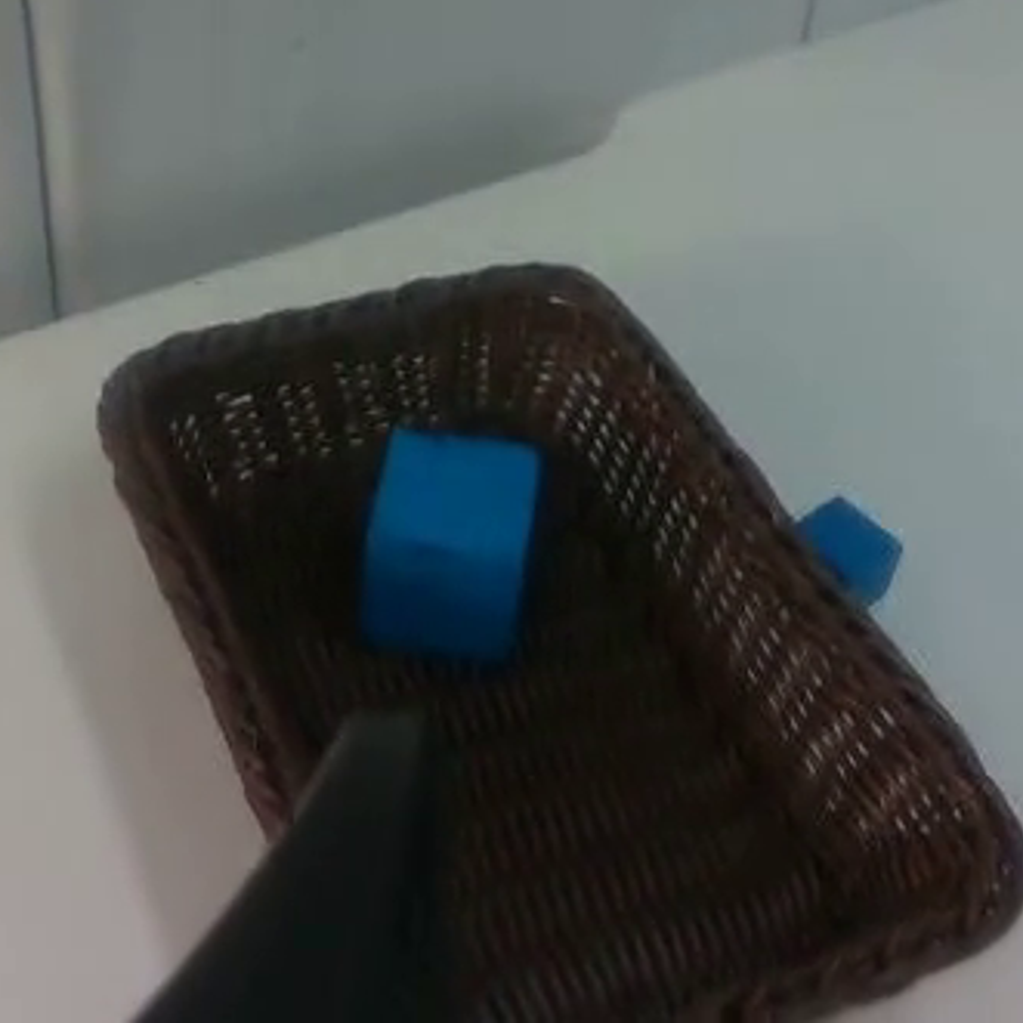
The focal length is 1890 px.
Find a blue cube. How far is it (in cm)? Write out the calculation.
Location: (848, 548)
Endpoints: (821, 505), (889, 589)
Apparent size = sqrt((889 - 821)^2 + (589 - 505)^2) = 108 px
True size ≈ 3.6 cm
Depth = focal length * true size / apparent size = 1890 * 3.6 / 108 = 63.0 cm
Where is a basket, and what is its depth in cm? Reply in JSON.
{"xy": [177, 573], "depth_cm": 55.5}
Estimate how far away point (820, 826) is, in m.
0.570
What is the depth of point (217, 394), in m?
0.634
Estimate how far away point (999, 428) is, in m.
0.740
